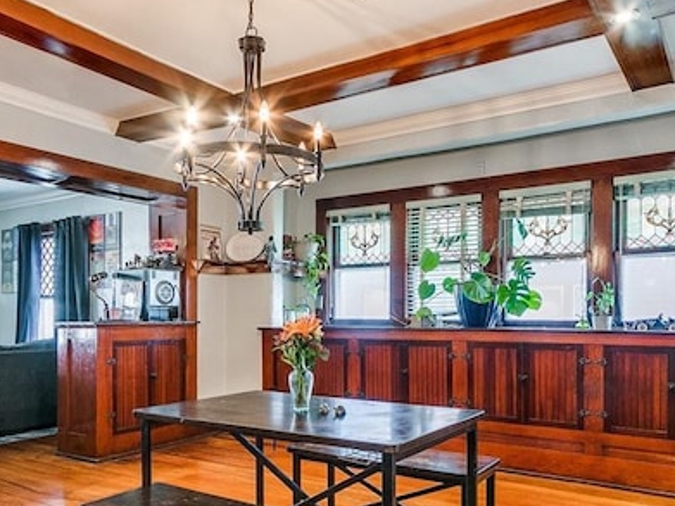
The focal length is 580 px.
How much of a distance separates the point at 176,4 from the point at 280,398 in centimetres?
218

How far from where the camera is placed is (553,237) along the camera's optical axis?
4.80 metres

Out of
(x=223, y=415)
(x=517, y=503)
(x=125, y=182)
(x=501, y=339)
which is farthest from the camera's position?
(x=125, y=182)

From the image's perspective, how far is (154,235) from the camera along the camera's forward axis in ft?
19.9

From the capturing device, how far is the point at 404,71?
3.80m

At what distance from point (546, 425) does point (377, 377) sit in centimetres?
148

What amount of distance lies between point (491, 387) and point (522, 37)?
2456mm

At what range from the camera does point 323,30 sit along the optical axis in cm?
357

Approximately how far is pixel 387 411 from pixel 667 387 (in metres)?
2.17

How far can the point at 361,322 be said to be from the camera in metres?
5.90

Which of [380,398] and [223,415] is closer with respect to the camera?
[223,415]

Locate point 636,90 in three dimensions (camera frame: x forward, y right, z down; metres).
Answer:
(4.01, 2.11, -1.14)

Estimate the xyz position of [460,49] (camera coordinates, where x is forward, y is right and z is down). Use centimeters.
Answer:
(351, 74, -121)

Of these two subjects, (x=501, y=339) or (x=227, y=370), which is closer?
(x=501, y=339)

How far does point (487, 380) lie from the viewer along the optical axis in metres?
4.30

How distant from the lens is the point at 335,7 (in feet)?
10.8

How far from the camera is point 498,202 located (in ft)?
16.7

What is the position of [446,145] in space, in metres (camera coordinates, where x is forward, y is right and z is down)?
(5.13, 0.97, -0.93)

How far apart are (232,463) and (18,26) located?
125 inches

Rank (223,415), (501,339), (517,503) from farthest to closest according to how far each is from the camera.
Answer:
1. (501,339)
2. (517,503)
3. (223,415)

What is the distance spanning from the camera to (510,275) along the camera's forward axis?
4967 mm

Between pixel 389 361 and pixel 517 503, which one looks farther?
pixel 389 361

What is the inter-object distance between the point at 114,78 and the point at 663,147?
3.93 m
